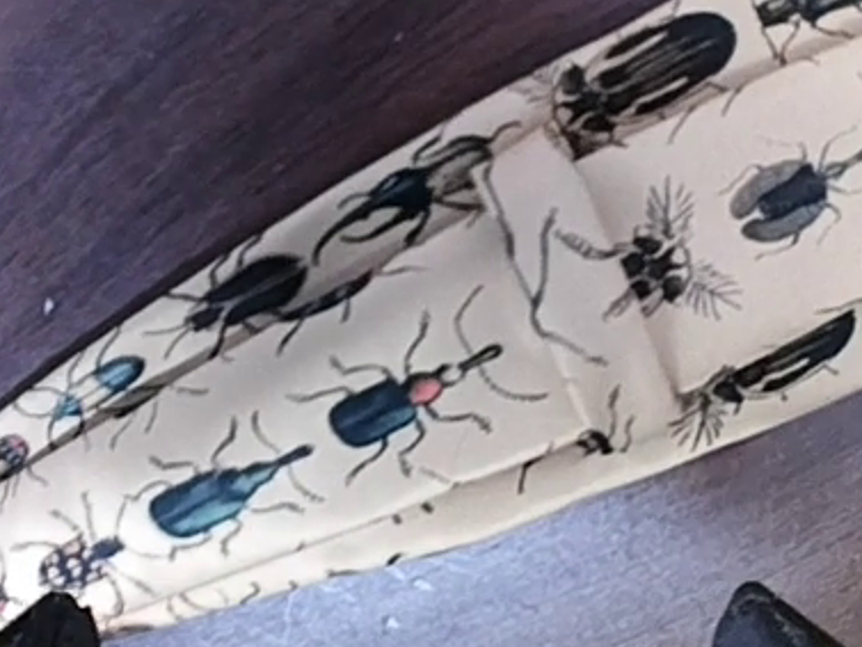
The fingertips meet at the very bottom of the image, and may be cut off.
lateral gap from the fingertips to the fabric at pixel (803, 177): right: 2 inches
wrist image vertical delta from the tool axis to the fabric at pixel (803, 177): up: 2 inches
